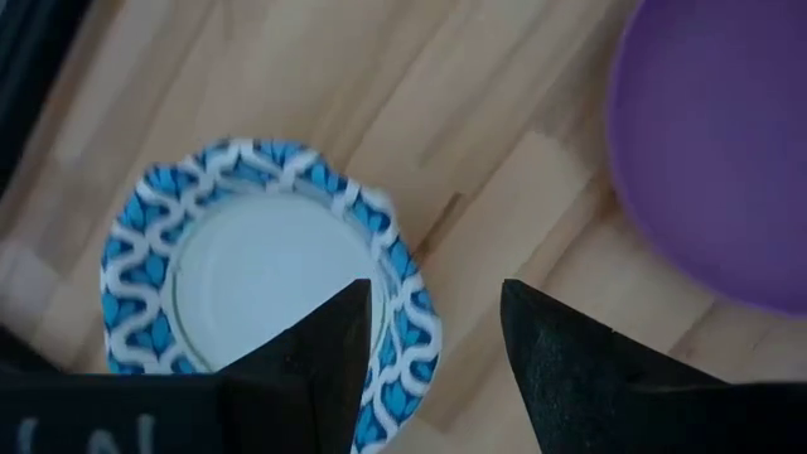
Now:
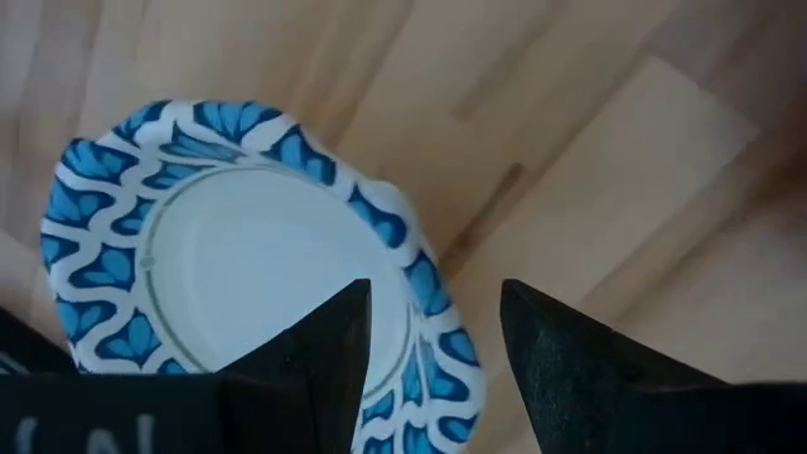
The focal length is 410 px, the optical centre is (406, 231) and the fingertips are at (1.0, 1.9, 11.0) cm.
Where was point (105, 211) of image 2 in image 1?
[160, 222]
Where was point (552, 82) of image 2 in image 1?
[478, 140]
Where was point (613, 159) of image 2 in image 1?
[516, 189]
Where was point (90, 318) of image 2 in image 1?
[125, 312]
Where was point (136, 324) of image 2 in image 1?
[158, 322]
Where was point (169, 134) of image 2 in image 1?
[233, 159]
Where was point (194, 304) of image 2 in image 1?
[207, 307]
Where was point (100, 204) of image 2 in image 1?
[158, 216]
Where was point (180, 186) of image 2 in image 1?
[218, 207]
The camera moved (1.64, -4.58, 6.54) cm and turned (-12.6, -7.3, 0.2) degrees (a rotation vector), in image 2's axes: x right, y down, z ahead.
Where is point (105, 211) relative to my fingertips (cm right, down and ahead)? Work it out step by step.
In image 1: (160, 222)
Lens distortion: small
With the camera's turn undone = (160, 222) rotated by (12.6, 7.3, -0.2) degrees = (221, 134)
Shift in x = 221 − 105 = 116 px
Pixels from centre = 221 − 406 = -185 px
Depth = (focal length × move right − pixels from centre × move ahead) ÷ shift = (410 × 1.64 − (-185) × 6.54) ÷ 116 = (672.4 − (-1209.9)) ÷ 116 = 1882.3 ÷ 116 = 16.2 cm
Right of the camera ≈ -12.1 cm
Down from the camera ≈ -0.8 cm
Offset = (right, down, depth) − fingertips = (-12.1, -0.8, 16.2) − (1.0, 1.9, 11.0) = (-13.1, -2.7, 5.2) cm
Between the fingers? no
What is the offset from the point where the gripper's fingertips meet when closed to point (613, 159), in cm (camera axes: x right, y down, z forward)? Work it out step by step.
In image 1: (516, 189)
Lens distortion: small
With the camera's turn undone = (516, 189) rotated by (12.6, 7.3, -0.2) degrees = (581, 89)
Shift in y = 89 − 159 = -70 px
Pixels from centre = 89 − 231 = -142 px
Depth = (focal length × move down − pixels from centre × move ahead) ÷ shift = (410 × (-4.58) − (-142) × 6.54) ÷ (-70) = (-1877.8 − (-928.68)) ÷ (-70) = -949.12 ÷ (-70) = 13.6 cm
Right of the camera = (x − centre x) × depth ÷ focal length = (613 − 406) × 13.6 ÷ 410 = 6.9 cm
Down from the camera = (y − centre y) × depth ÷ focal length = (159 − 231) × 13.6 ÷ 410 = -2.4 cm
Offset = (right, down, depth) − fingertips = (6.9, -2.4, 13.6) − (1.0, 1.9, 11.0) = (5.9, -4.3, 2.6) cm
Between the fingers? no
